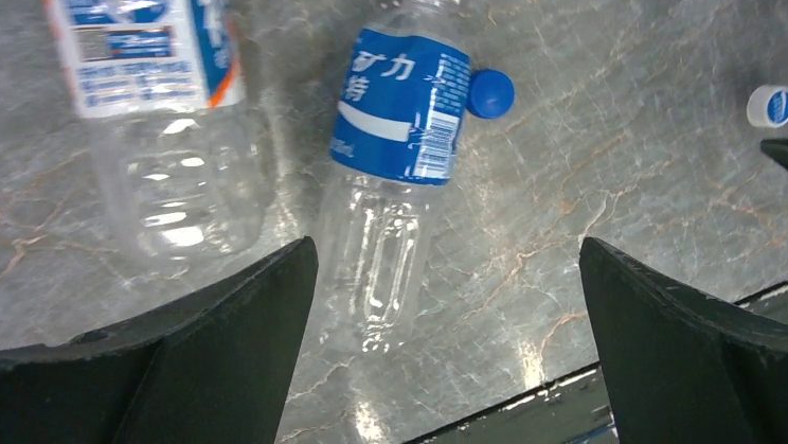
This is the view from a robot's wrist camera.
If the photo were rotated 90 degrees counterclockwise, would the white cap @ column 771, row 102 appear above or below the solid blue cap @ column 490, row 93?
Answer:
above
In a copy of this image mirrored left-to-right, is the solid blue cap @ column 490, row 93 to the right or left of the white cap @ column 771, row 102?
Answer:
right
